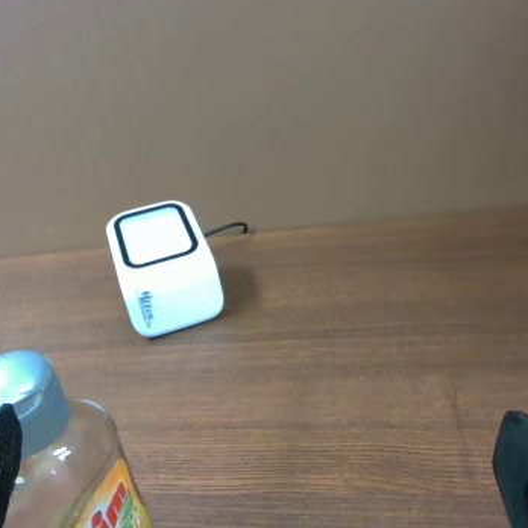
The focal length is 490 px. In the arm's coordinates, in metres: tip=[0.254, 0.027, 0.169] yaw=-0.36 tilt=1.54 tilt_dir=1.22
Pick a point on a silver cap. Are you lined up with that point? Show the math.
Silver cap: pixel (14, 378)
Spot straight below the gripper: below the picture
Gap right in the picture ~ -0.083 m
Gap up in the picture ~ 0.054 m
Picture right, in the arm's axes = (cos(yaw), sin(yaw)) = (cos(-0.36), sin(-0.36)) = (0.936, -0.352)
Picture up, in the arm's axes = (-sin(yaw), cos(yaw)) = (0.352, 0.936)
Move = gap right * picture right + gap up * picture up = -0.083 * (0.936, -0.352) + 0.054 * (0.352, 0.936) = (-0.059, 0.080) m
Target = tip + move = (0.254, 0.027) + (-0.059, 0.080) = (0.195, 0.107) m
Distance to move = sqrt((-0.059)**2 + 0.080**2) = 0.099 m
Lined up (within 0.02 m)? 0.099 >= 0.02, so no
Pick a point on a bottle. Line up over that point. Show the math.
Bottle: pixel (75, 490)
Spot straight below the gripper: below the picture
Gap right in the picture ~ -0.073 m
Gap up in the picture ~ 0.044 m
Picture right, in the arm's axes = (cos(yaw), sin(yaw)) = (cos(-0.36), sin(-0.36)) = (0.936, -0.352)
Picture up, in the arm's axes = (-sin(yaw), cos(yaw)) = (0.352, 0.936)
Move = gap right * picture right + gap up * picture up = -0.073 * (0.936, -0.352) + 0.044 * (0.352, 0.936) = (-0.053, 0.067) m
Target = tip + move = (0.254, 0.027) + (-0.053, 0.067) = (0.201, 0.094) m
Distance to move = sqrt((-0.053)**2 + 0.067**2) = 0.085 m
Lined up before moving (within 0.02 m)? 0.085 >= 0.02, so no
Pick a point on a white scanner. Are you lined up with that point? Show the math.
White scanner: pixel (166, 269)
Spot straight below the gripper: below the picture
Gap right in the picture ~ -0.107 m
Gap up in the picture ~ 0.326 m
Picture right, in the arm's axes = (cos(yaw), sin(yaw)) = (cos(-0.36), sin(-0.36)) = (0.936, -0.352)
Picture up, in the arm's axes = (-sin(yaw), cos(yaw)) = (0.352, 0.936)
Move = gap right * picture right + gap up * picture up = -0.107 * (0.936, -0.352) + 0.326 * (0.352, 0.936) = (0.015, 0.343) m
Target = tip + move = (0.254, 0.027) + (0.015, 0.343) = (0.269, 0.370) m
Distance to move = sqrt(0.015**2 + 0.343**2) = 0.343 m
Lined up (within 0.02 m)? 0.343 >= 0.02, so no
